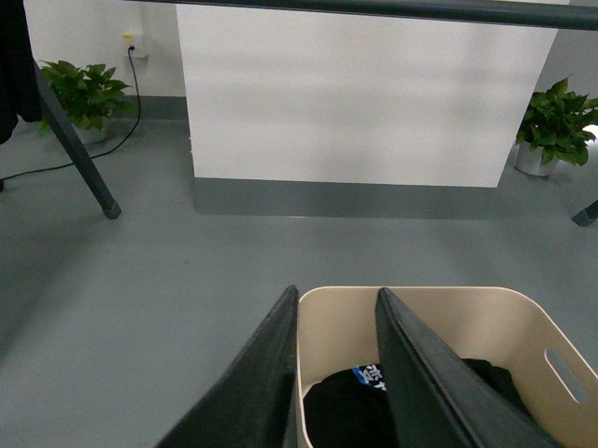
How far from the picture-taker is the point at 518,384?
0.560 meters

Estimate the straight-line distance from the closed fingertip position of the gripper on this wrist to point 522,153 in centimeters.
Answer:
171.1

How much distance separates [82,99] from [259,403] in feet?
5.436

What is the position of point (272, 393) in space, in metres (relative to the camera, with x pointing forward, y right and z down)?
(0.063, -0.004, 0.028)

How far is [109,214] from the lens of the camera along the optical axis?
1.062 metres

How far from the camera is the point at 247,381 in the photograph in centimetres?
6.5

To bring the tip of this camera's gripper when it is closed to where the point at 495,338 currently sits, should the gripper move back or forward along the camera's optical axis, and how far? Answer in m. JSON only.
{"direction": "forward", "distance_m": 0.486}

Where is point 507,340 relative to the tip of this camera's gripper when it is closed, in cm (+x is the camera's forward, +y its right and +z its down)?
(47.5, 31.6, 15.4)

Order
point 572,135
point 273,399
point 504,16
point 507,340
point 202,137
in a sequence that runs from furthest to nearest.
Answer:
1. point 572,135
2. point 202,137
3. point 507,340
4. point 504,16
5. point 273,399

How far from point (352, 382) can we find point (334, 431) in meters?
0.089

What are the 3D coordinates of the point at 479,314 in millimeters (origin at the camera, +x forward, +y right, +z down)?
(574, 281, 131)

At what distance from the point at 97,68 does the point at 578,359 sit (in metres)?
1.703

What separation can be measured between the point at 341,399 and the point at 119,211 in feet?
2.769

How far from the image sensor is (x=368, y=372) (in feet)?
2.041

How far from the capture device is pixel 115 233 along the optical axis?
39.68 inches

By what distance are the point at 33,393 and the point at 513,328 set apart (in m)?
0.788

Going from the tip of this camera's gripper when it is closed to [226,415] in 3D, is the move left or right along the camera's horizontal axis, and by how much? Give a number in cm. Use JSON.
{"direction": "left", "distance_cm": 2.2}

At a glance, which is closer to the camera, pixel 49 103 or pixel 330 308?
pixel 330 308

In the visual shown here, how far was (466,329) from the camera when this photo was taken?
0.589 m

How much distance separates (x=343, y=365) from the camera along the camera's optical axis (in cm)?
62.8

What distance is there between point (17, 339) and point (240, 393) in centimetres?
85.7

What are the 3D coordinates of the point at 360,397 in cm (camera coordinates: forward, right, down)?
(58.3, 9.7, 26.3)

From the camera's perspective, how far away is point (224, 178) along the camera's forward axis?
3.537 feet

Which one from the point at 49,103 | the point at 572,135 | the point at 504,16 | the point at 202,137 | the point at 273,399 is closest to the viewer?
the point at 273,399

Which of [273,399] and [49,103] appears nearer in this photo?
[273,399]

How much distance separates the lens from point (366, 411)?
568 millimetres

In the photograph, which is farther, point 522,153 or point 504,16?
point 522,153
